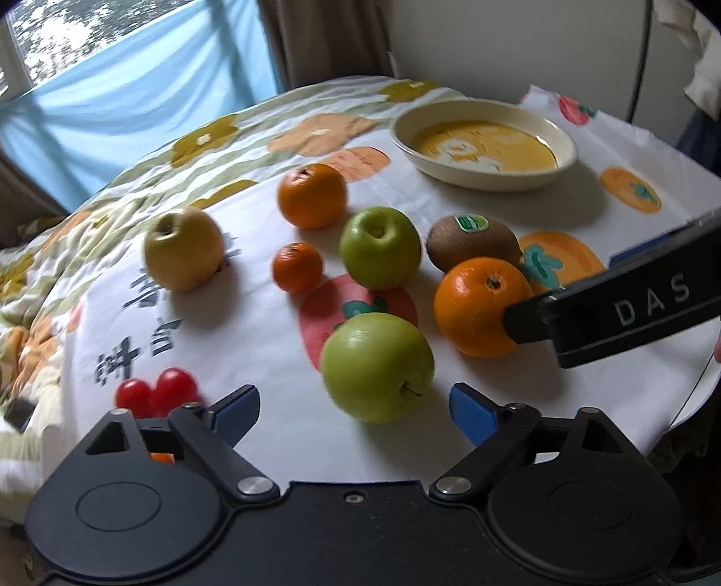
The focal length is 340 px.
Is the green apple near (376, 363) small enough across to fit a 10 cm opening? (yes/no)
Yes.

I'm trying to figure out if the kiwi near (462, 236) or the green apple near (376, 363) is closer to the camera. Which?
The green apple.

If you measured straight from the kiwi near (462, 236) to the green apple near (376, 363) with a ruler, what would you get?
~10.2 cm.

